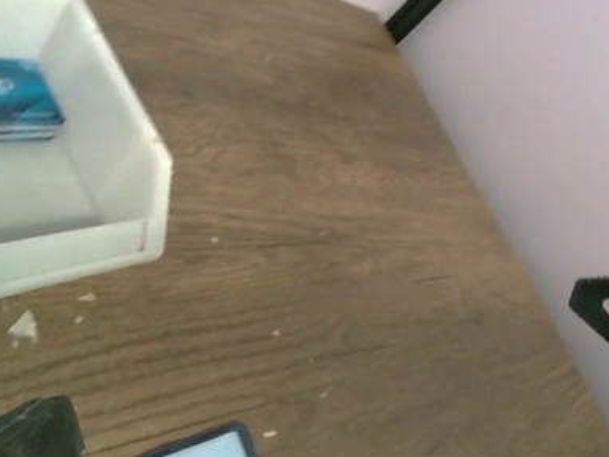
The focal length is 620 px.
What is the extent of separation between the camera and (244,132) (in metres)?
0.587

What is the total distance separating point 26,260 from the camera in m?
0.342

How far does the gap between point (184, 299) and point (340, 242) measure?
0.188m

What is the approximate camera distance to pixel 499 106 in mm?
869

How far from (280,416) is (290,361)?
0.046 metres

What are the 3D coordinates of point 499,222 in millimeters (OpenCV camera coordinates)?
(279, -9, 867)

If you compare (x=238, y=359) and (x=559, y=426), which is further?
(x=559, y=426)

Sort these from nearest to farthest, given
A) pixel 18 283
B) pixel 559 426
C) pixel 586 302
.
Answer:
pixel 586 302 < pixel 18 283 < pixel 559 426

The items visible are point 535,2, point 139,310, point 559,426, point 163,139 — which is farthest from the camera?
point 535,2

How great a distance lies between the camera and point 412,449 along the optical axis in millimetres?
498

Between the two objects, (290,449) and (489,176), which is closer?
(290,449)

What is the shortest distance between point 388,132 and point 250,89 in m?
0.210

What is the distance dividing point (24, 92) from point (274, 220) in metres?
0.216

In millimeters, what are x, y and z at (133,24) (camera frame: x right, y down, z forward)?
(-155, -186, 573)

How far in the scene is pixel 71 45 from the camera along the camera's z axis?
0.422 meters

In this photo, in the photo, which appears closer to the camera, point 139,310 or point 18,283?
point 18,283

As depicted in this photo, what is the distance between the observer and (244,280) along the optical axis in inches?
19.16

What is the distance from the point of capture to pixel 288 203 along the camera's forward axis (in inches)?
22.40

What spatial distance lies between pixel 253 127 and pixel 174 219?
0.522 feet

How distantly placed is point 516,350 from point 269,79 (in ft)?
1.315

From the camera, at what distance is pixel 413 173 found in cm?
74.4

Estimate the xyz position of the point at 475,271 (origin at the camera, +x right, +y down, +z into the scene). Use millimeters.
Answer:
(200, 50, 713)

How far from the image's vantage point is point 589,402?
0.712 m
